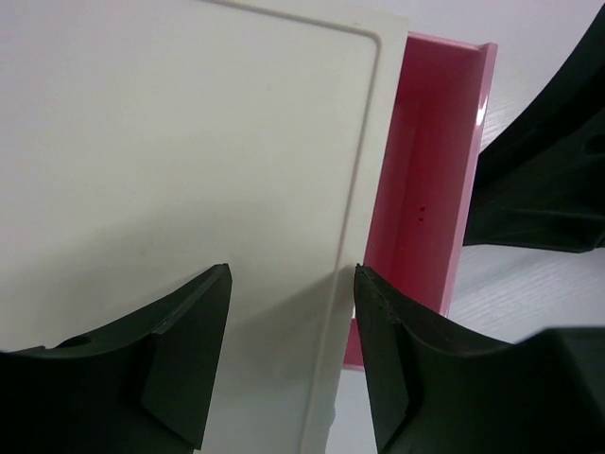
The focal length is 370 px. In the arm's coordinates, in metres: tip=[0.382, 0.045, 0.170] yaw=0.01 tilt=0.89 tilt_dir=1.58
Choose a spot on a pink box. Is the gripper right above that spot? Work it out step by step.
Pink box: pixel (423, 199)
Going straight down, the gripper lands at: (289, 273)
Gap right in the image: about 0.070 m
Gap up in the image: about 0.033 m
Image right, in the arm's axes = (cos(yaw), sin(yaw)) = (cos(0.01), sin(0.01)) = (1.000, 0.010)
Image up, in the arm's axes = (-sin(yaw), cos(yaw)) = (-0.010, 1.000)
Move = gap right * image right + gap up * image up = 0.070 * (1.000, 0.010) + 0.033 * (-0.010, 1.000) = (0.070, 0.034) m
Goal = tip + move = (0.382, 0.045) + (0.070, 0.034) = (0.452, 0.079) m
Distance to move = sqrt(0.070^2 + 0.034^2) = 0.078 m
Lined up (within 0.02 m)? 0.078 >= 0.02, so no
